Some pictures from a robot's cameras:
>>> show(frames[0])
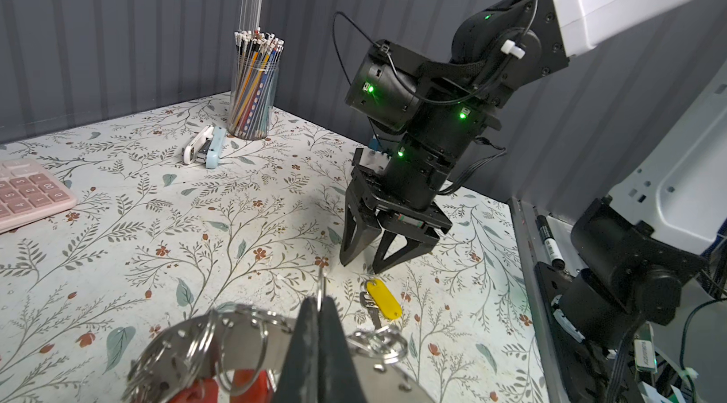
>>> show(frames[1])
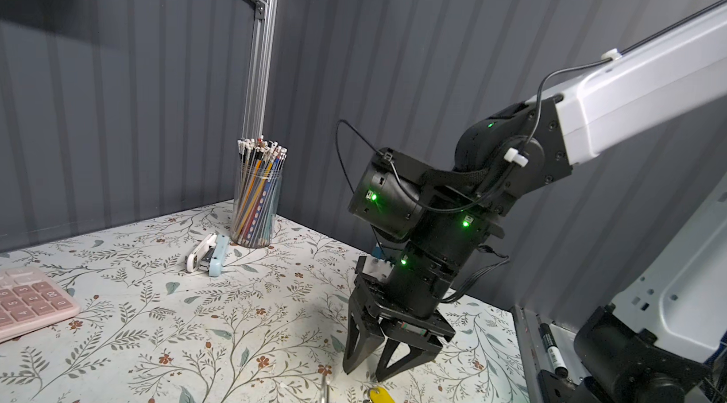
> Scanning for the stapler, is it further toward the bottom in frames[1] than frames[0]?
yes
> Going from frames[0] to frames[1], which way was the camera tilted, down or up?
up
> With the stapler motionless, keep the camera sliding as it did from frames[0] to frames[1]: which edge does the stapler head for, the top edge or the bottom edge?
the bottom edge
